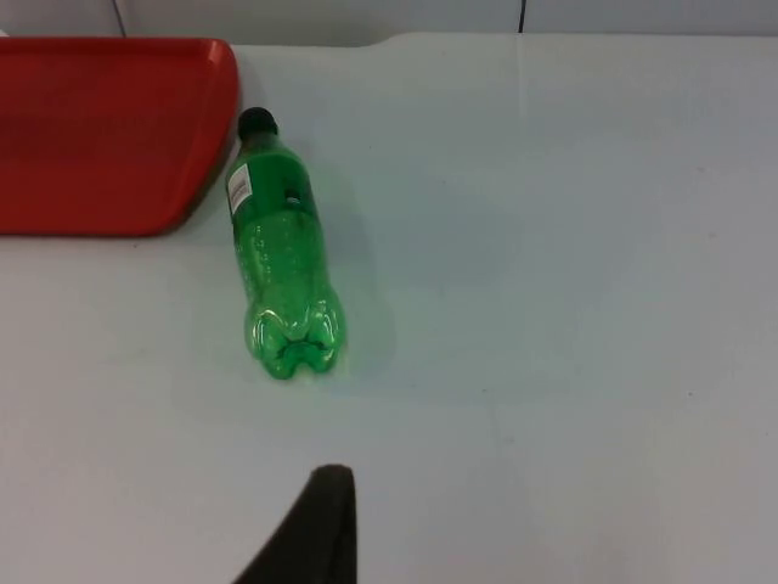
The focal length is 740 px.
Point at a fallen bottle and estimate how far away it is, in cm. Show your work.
Position in the image: (278, 250)
Endpoints: (235, 248), (322, 236)
Size in the image = sqrt((322 - 235)^2 + (248 - 236)^2) = 88 px
Real size ≈ 6.0 cm
Distance = focal length * real size / size in the image = 740 * 6.0 / 88 = 50.5 cm
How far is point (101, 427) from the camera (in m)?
0.456
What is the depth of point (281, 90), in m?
0.678
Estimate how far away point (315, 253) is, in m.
0.483
